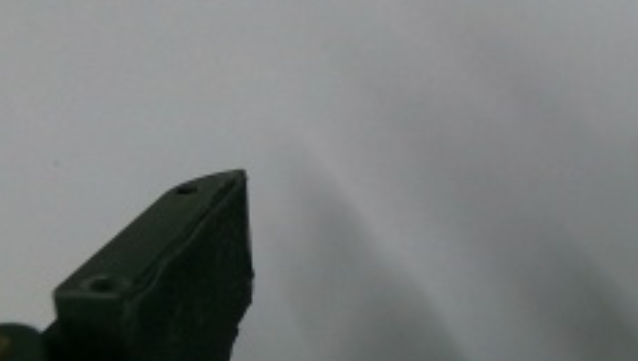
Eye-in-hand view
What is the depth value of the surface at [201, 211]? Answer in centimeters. 8.0 centimetres, roughly.
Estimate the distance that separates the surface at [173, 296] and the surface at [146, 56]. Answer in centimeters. Best guess: 10.3 centimetres.
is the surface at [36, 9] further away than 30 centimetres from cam No
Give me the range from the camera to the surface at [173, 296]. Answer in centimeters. Somewhere near 7.1 centimetres.
